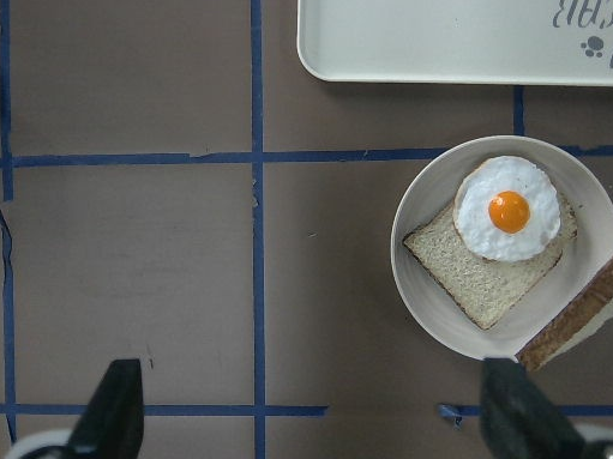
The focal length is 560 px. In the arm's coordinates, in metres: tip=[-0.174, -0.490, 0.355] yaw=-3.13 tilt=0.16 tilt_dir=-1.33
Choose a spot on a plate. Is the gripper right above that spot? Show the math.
Plate: at (432, 189)
Going straight down, the gripper lands at: (295, 250)
Gap right in the picture ≈ 0.125 m
Gap up in the picture ≈ 0.054 m
Picture right, in the arm's axes = (cos(yaw), sin(yaw)) = (cos(-3.13), sin(-3.13)) = (-1.000, -0.012)
Picture up, in the arm's axes = (-sin(yaw), cos(yaw)) = (0.012, -1.000)
Move = gap right × picture right + gap up × picture up = 0.125 × (-1.000, -0.012) + 0.054 × (0.012, -1.000) = (-0.124, -0.056) m
New position = tip + move = (-0.174, -0.490) + (-0.124, -0.056) = (-0.298, -0.546) m
Length of the move = √((-0.124)² + (-0.056)²) = 0.136 m
Lined up (within 0.02 m)? 0.136 ≥ 0.02, so no
